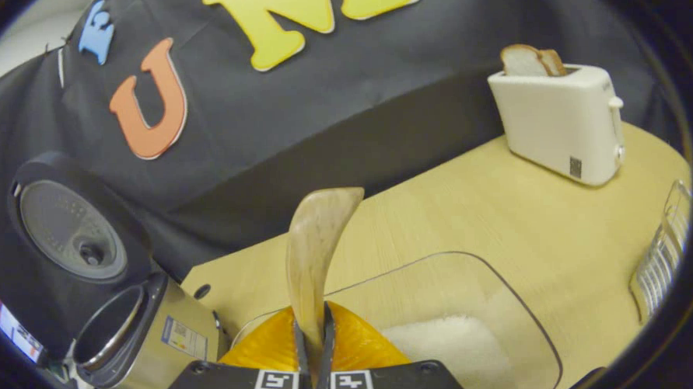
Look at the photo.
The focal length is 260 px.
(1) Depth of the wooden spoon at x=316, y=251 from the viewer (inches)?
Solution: 4.1
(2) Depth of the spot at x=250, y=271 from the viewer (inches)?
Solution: 19.7
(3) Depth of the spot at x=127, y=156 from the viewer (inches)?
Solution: 23.9
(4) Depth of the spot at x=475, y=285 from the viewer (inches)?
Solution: 10.0
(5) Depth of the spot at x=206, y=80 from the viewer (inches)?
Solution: 19.2
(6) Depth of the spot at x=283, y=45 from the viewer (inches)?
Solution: 17.1
